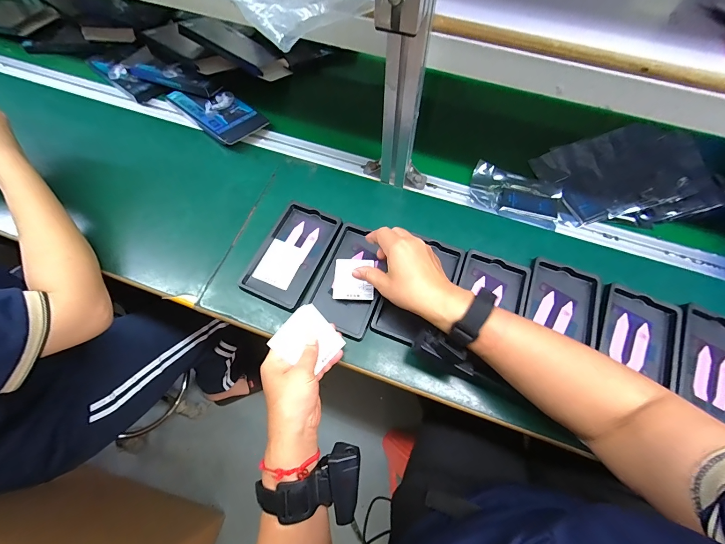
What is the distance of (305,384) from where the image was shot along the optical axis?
1.066 ft

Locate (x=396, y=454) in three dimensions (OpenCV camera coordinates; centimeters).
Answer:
(9.4, 49.9, 85.7)

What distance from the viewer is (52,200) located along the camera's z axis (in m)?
0.431

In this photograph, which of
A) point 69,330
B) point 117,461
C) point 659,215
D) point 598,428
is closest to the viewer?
point 598,428

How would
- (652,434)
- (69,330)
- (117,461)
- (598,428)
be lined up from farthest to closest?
(117,461) > (69,330) > (598,428) > (652,434)

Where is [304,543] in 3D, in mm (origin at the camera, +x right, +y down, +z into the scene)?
(-57, 265, 305)

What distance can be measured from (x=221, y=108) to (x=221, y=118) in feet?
0.093

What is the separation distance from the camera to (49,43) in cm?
63.3

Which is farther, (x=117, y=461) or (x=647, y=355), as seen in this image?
(x=117, y=461)

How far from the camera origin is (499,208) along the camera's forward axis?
50.4cm

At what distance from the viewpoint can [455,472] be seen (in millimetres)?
460

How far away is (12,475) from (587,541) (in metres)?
0.802

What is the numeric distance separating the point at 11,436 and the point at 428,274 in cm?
69.0

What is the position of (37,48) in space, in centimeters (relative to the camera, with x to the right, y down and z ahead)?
(-65.5, -45.0, 63.1)

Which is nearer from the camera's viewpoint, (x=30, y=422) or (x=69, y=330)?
(x=69, y=330)

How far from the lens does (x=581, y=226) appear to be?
0.497 m

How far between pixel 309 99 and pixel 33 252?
52.2cm

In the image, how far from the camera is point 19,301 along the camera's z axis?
365 millimetres

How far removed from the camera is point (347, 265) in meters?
0.462

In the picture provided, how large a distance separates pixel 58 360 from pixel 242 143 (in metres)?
0.483

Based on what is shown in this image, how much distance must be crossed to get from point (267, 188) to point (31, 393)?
495 mm

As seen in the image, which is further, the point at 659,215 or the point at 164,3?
the point at 659,215

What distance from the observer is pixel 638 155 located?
52.9 centimetres
